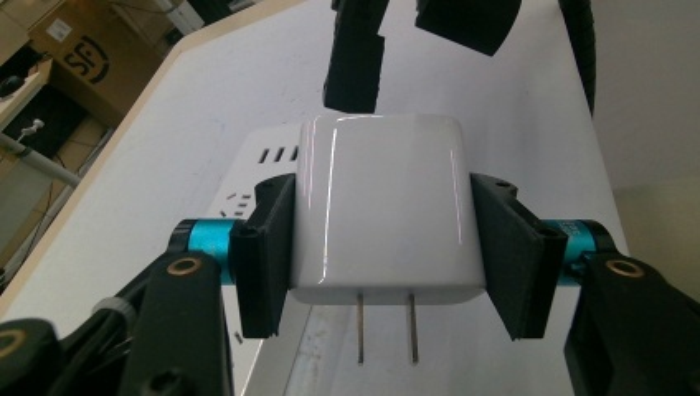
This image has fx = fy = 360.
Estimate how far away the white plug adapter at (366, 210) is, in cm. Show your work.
Real span ≈ 4.1 cm
Opposite edges: (296, 210), (472, 210)
Span in pixels = 472 - 296 = 176 px
Depth = focal length · real span / span in pixels = 360 · 4.1 / 176 = 8.4 cm
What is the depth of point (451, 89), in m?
0.254
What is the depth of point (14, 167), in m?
1.456
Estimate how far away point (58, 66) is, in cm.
195.8
